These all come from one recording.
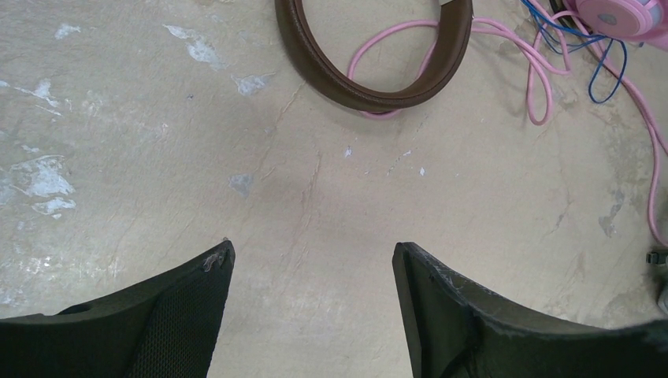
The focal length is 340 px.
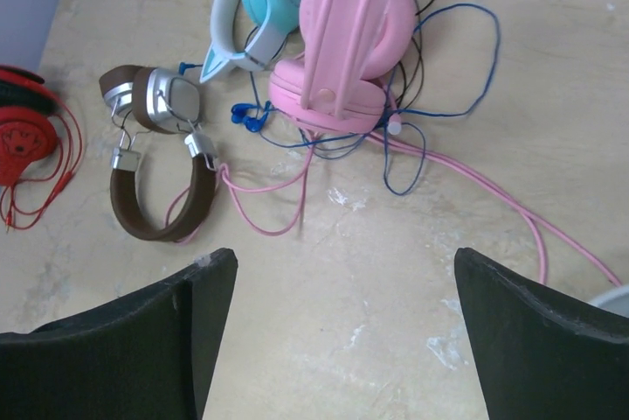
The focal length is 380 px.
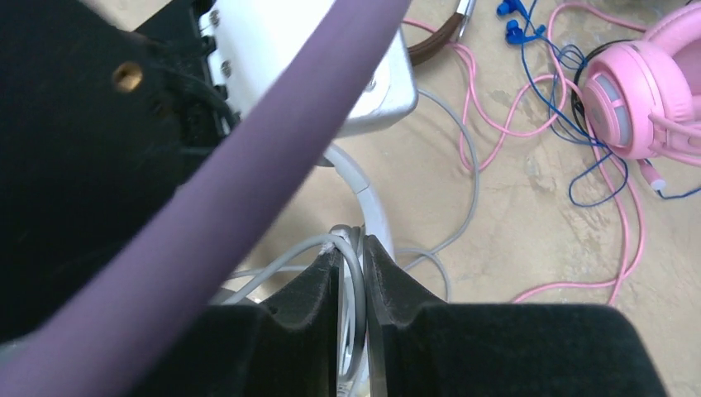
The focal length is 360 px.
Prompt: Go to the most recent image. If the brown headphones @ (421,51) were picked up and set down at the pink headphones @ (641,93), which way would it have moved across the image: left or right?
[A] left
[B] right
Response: [B] right

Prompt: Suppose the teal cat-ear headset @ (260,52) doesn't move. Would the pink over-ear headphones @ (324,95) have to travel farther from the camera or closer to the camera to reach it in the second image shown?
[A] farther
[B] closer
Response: [A] farther

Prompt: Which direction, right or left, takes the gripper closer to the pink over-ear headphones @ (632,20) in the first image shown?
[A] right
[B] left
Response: [A] right

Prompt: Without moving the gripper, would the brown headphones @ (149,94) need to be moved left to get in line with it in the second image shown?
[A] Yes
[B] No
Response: [B] No

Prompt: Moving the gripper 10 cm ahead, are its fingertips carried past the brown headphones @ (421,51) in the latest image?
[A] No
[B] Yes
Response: [A] No

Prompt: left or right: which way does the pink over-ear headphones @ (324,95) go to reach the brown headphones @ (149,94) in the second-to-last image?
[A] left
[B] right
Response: [A] left

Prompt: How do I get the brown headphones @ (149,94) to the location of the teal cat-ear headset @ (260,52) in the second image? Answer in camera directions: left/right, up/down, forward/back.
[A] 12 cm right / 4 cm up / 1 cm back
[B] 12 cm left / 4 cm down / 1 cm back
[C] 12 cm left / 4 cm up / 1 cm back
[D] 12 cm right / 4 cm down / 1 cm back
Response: [A] 12 cm right / 4 cm up / 1 cm back

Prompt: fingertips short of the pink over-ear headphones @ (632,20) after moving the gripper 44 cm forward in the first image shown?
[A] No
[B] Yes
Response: [A] No

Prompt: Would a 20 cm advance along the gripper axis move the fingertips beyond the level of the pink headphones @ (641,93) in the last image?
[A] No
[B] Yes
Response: [B] Yes

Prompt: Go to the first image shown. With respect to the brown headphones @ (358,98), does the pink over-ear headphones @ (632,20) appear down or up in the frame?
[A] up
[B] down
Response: [A] up

